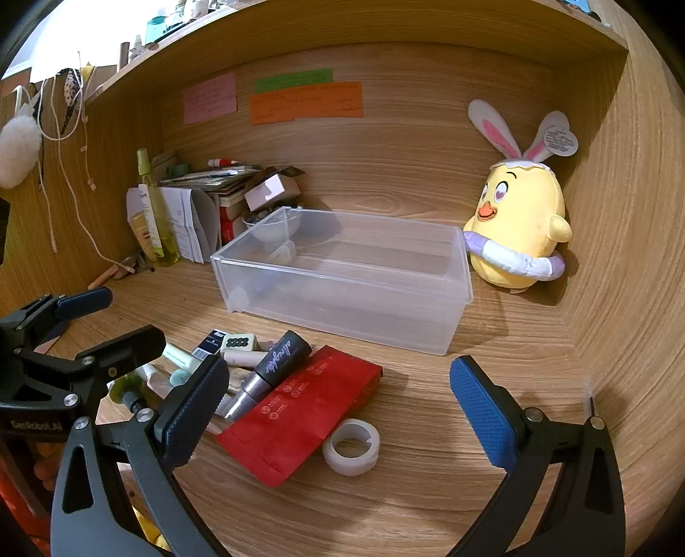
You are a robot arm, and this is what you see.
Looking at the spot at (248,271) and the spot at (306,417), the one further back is the spot at (248,271).
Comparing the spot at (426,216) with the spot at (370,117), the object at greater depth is the spot at (426,216).
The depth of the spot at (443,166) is 373 mm.
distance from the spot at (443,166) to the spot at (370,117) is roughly 142 mm
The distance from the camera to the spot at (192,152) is 470 mm.
